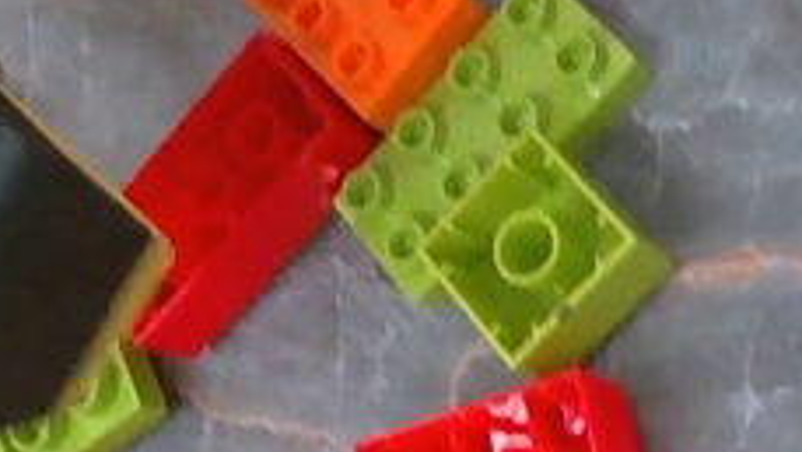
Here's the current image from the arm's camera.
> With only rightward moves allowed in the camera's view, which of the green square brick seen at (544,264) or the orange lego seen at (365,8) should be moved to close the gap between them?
the orange lego
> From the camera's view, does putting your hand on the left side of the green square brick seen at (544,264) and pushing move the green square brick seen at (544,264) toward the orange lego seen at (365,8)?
no
